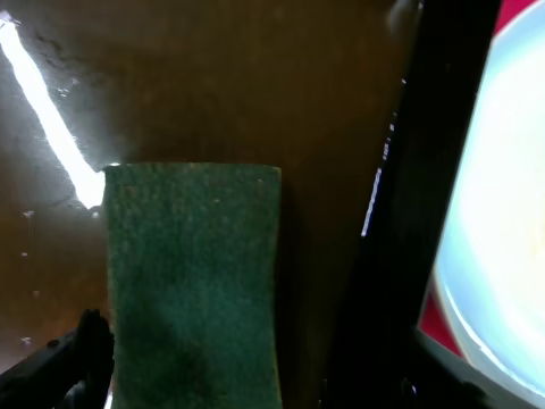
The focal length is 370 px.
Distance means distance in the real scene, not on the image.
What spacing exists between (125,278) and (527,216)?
0.153 metres

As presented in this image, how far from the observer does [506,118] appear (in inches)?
5.97

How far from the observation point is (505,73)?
148 millimetres

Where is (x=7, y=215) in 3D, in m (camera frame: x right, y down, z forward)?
(-0.096, 0.004, 0.125)

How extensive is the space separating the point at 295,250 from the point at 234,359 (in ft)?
0.153

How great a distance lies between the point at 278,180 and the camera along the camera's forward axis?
0.116 m

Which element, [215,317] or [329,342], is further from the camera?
[329,342]

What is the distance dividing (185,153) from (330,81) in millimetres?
62

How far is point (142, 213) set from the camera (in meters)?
0.107

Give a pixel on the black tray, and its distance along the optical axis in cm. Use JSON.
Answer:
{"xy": [224, 91], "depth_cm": 13.8}

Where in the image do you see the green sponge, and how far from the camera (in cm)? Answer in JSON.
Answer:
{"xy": [194, 285], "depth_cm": 10.9}

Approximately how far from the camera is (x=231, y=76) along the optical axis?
0.138 meters

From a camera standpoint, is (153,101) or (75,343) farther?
(153,101)

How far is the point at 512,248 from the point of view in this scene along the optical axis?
5.97 inches

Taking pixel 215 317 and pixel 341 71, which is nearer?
pixel 215 317

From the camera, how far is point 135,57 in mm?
133

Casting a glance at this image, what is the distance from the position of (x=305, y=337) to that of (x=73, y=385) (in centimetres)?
8.7

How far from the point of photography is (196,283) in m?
0.109

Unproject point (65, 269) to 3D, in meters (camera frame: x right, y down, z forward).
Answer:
(-0.075, 0.024, 0.128)
